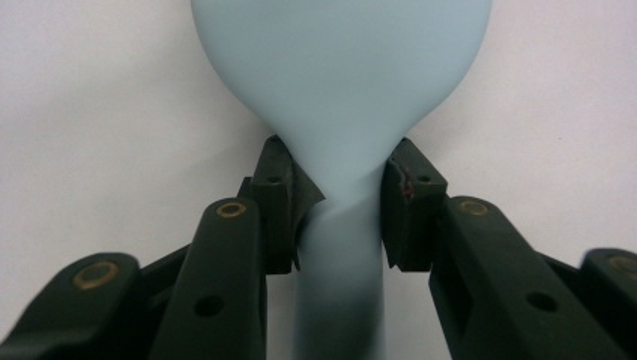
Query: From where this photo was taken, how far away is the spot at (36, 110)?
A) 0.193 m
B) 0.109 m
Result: B
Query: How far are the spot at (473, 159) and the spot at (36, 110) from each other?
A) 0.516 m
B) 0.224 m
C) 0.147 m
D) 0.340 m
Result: C
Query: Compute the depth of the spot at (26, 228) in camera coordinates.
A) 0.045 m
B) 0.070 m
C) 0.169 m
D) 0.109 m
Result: D
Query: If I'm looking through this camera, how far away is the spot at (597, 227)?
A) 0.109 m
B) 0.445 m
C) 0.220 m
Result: A
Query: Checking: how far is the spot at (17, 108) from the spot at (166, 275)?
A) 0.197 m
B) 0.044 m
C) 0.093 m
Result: C
